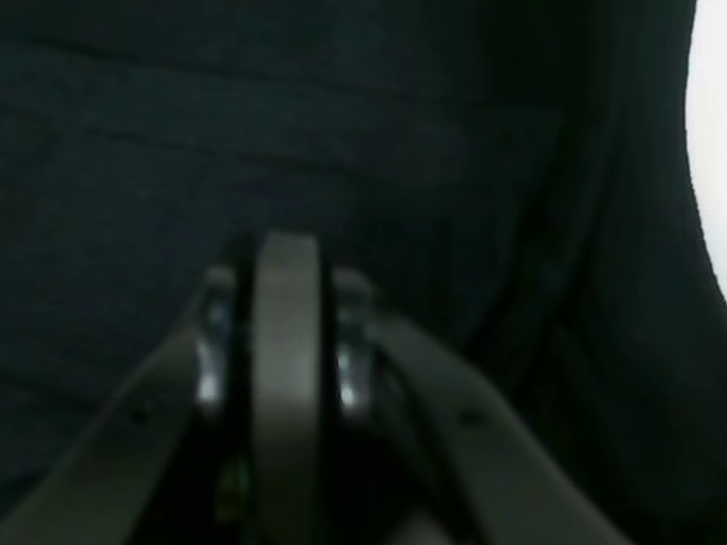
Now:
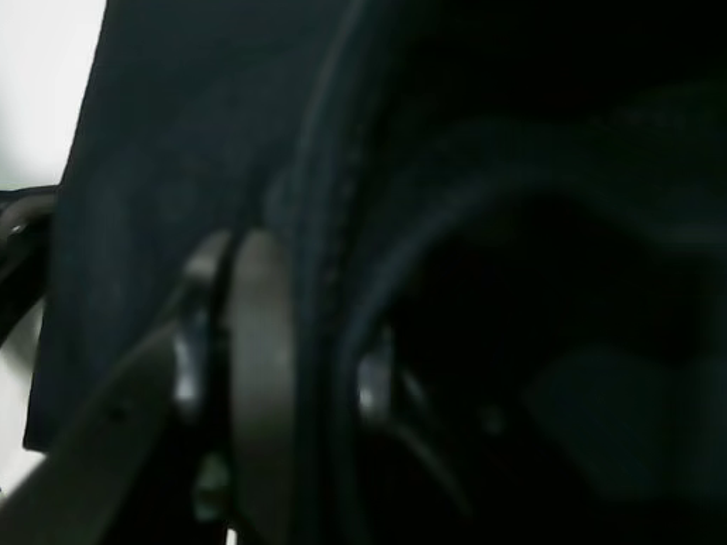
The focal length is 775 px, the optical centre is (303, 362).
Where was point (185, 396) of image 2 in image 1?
on the gripper
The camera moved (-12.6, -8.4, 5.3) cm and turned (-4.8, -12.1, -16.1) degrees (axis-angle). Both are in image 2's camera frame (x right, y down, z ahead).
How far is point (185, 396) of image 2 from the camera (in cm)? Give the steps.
Match in image 1: it moves with the camera, so can't triangulate
Estimated depth ≈ 8.9 cm
